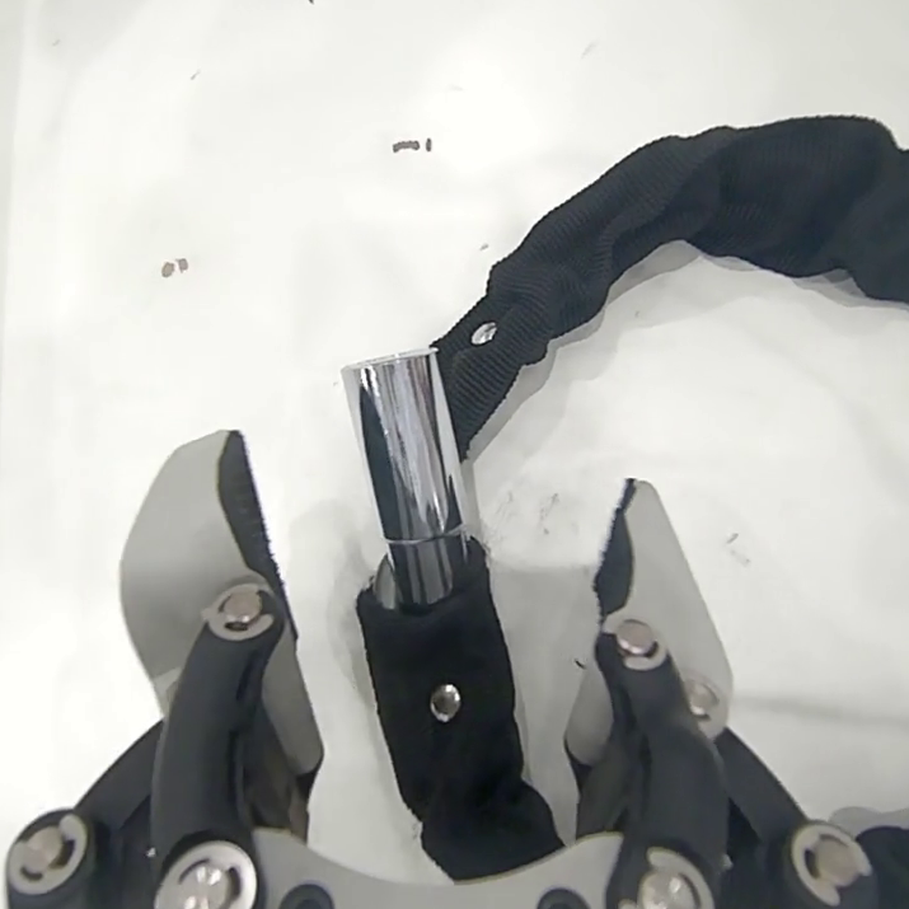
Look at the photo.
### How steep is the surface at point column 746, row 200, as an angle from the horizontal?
around 46°

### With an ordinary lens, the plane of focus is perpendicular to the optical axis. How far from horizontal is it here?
around 21°

